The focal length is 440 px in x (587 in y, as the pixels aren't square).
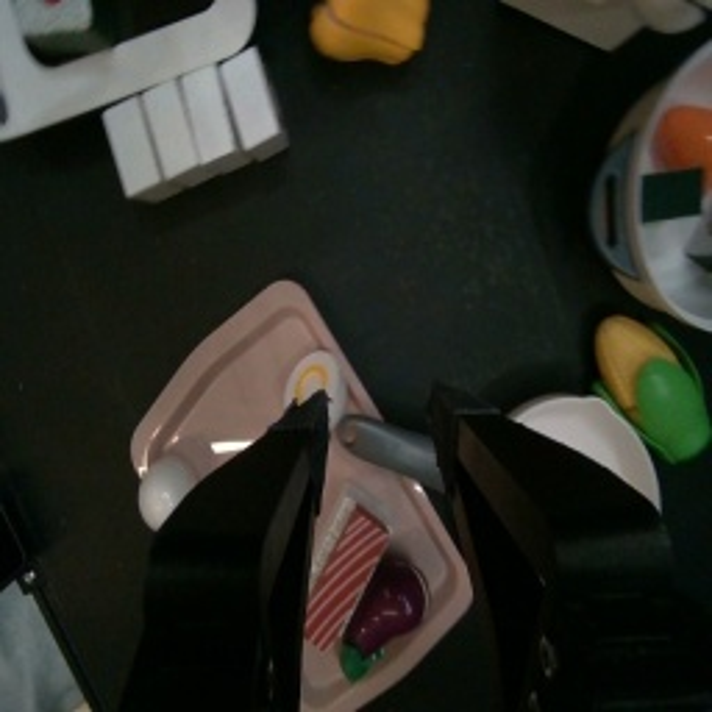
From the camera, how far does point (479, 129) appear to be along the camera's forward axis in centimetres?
27.2

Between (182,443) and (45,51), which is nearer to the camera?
(45,51)

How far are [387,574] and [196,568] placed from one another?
0.788 feet

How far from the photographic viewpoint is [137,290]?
0.297m

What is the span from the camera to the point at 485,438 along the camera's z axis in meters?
0.103

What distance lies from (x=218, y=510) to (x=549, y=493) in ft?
0.201

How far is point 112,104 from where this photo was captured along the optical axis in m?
0.247

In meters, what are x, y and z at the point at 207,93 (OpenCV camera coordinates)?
(-0.082, -0.109, 0.239)

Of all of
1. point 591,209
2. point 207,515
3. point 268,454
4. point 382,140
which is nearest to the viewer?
point 207,515

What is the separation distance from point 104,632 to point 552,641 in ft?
1.188

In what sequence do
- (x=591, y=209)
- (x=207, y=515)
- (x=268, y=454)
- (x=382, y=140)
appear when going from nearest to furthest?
(x=207, y=515), (x=268, y=454), (x=591, y=209), (x=382, y=140)

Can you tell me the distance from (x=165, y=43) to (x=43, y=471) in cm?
24.3

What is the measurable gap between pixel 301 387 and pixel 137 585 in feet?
0.585

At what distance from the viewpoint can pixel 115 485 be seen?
0.316m

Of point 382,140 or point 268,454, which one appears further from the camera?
point 382,140

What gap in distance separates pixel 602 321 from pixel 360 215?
166 millimetres

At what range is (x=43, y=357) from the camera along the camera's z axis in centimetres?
30.7

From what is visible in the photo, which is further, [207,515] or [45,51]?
[45,51]

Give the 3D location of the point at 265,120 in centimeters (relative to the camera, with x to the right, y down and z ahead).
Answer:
(-5.0, -9.8, 24.1)

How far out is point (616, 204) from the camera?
232mm

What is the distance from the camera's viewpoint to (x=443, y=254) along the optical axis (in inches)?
11.18

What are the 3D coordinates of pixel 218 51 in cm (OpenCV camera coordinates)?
(-7.5, -12.6, 23.7)

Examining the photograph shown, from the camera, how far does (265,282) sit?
0.958ft
